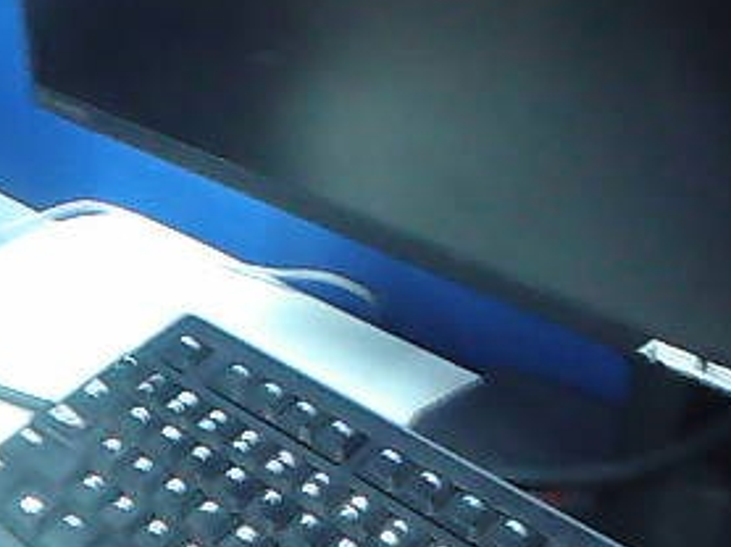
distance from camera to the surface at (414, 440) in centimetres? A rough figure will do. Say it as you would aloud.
Forty-nine centimetres.

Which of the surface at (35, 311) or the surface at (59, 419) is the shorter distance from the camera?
The surface at (59, 419).

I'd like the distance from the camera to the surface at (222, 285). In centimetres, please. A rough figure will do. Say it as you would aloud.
Sixty-five centimetres.

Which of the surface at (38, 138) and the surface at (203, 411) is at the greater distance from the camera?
The surface at (38, 138).

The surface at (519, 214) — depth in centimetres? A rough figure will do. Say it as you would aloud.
Thirty-eight centimetres.

